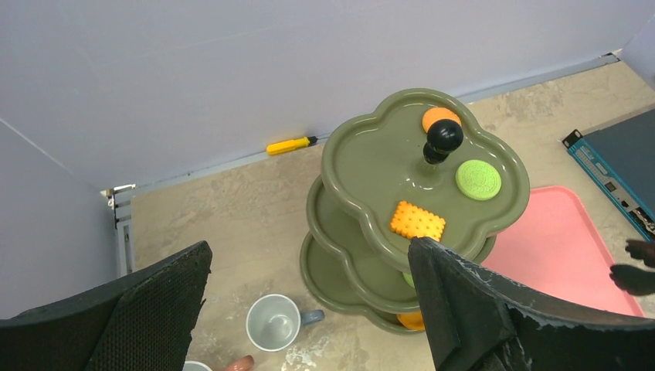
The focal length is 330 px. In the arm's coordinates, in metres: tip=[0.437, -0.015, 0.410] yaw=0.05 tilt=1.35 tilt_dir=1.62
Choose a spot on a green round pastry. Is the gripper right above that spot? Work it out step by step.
Green round pastry: at (478, 181)
Going straight down, the gripper lands at: (323, 337)
Error right in the picture ≈ 0.154 m
Error up in the picture ≈ 0.117 m
Picture right, in the arm's axes = (cos(yaw), sin(yaw)) = (cos(0.05), sin(0.05)) = (0.999, 0.050)
Picture up, in the arm's axes = (-sin(yaw), cos(yaw)) = (-0.050, 0.999)
Move = error right · picture right + error up · picture up = 0.154 · (0.999, 0.050) + 0.117 · (-0.050, 0.999) = (0.148, 0.125) m
Target = tip + move = (0.437, -0.015) + (0.148, 0.125) = (0.585, 0.110) m
Distance to move = √(0.148² + 0.125²) = 0.194 m
Lined up (within 0.02 m)? 0.194 ≥ 0.02, so no
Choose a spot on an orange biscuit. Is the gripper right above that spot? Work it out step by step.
Orange biscuit: at (415, 222)
Going straight down, the gripper lands at: (323, 337)
Error right in the picture ≈ 0.085 m
Error up in the picture ≈ 0.073 m
Picture right, in the arm's axes = (cos(yaw), sin(yaw)) = (cos(0.05), sin(0.05)) = (0.999, 0.050)
Picture up, in the arm's axes = (-sin(yaw), cos(yaw)) = (-0.050, 0.999)
Move = error right · picture right + error up · picture up = 0.085 · (0.999, 0.050) + 0.073 · (-0.050, 0.999) = (0.081, 0.077) m
Target = tip + move = (0.437, -0.015) + (0.081, 0.077) = (0.518, 0.062) m
Distance to move = √(0.081² + 0.077²) = 0.112 m
Lined up (within 0.02 m)? 0.112 ≥ 0.02, so no
